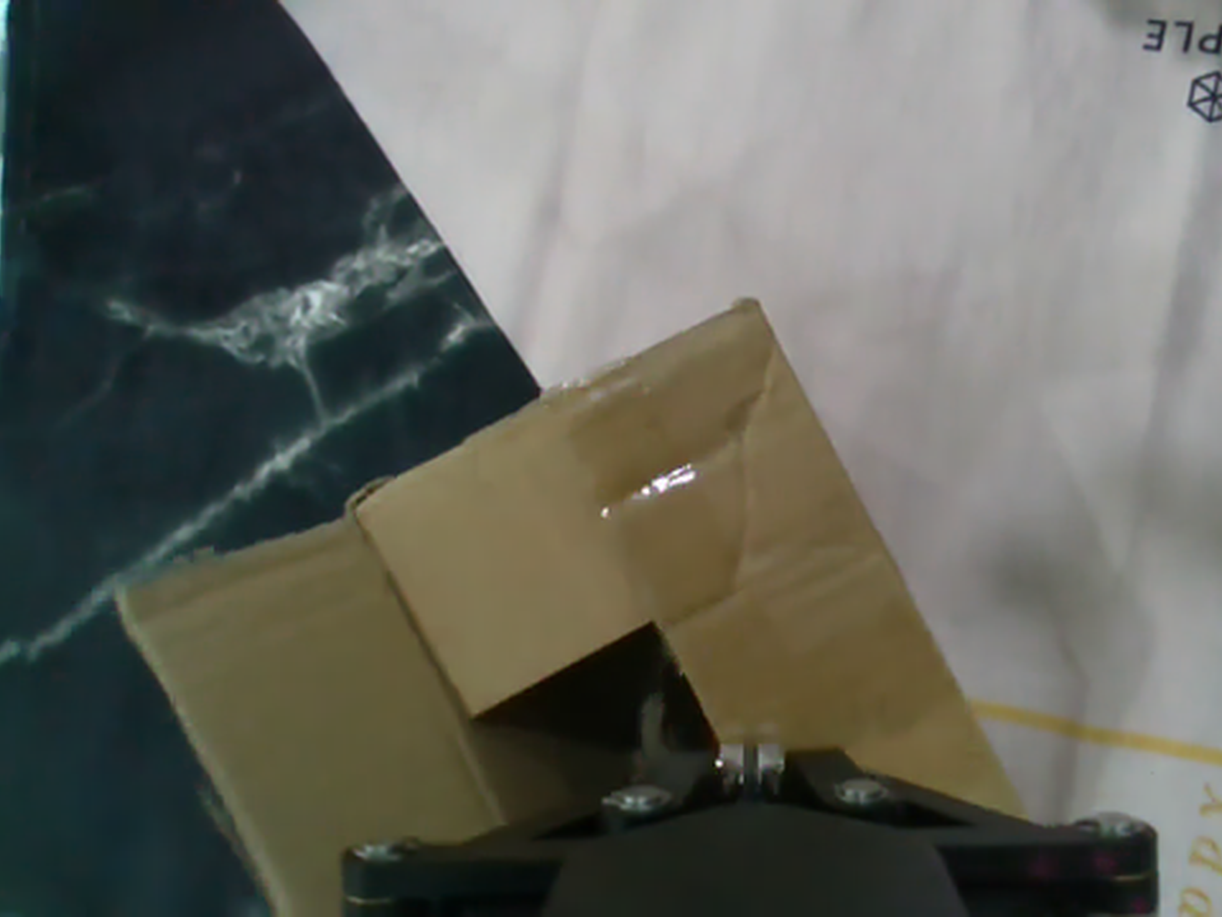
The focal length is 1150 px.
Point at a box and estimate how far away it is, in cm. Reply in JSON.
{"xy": [398, 658], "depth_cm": 25.9}
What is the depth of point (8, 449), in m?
0.414
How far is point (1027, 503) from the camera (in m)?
0.398
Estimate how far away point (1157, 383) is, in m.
0.397
